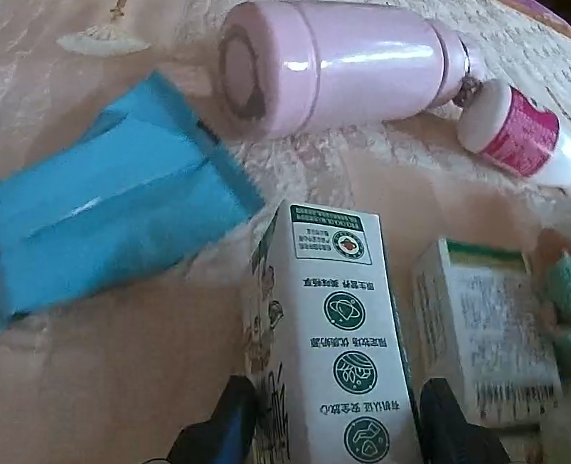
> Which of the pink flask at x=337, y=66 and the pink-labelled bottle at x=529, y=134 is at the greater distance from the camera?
The pink-labelled bottle is farther.
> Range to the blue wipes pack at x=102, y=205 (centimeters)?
The blue wipes pack at x=102, y=205 sits about 15.5 cm away.
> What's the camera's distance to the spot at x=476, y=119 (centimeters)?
Its depth is about 23.1 cm.
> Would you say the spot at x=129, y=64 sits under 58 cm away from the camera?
yes
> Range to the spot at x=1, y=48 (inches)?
9.5 in or so.
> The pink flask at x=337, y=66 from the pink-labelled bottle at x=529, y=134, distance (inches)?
Around 4.7 in, point to point.
